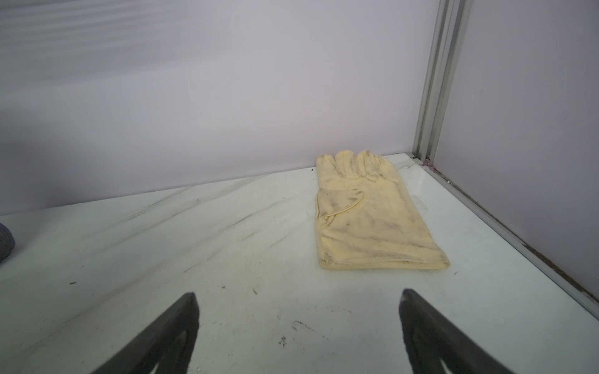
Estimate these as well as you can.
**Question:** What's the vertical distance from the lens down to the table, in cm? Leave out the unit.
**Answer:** 20.3

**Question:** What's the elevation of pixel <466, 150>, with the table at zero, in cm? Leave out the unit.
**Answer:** 1.9

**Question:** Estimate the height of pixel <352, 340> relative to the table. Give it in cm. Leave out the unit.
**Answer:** 0.0

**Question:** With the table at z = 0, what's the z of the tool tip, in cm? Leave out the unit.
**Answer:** 11.0

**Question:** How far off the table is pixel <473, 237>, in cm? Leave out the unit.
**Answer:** 0.0

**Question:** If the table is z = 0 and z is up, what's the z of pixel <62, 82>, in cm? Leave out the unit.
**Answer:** 18.9

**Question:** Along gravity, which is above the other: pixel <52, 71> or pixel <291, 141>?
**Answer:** pixel <52, 71>

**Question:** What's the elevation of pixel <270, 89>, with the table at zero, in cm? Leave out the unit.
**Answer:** 13.5

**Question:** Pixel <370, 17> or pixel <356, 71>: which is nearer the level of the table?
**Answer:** pixel <356, 71>

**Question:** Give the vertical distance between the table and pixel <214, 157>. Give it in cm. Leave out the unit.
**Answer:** 3.3

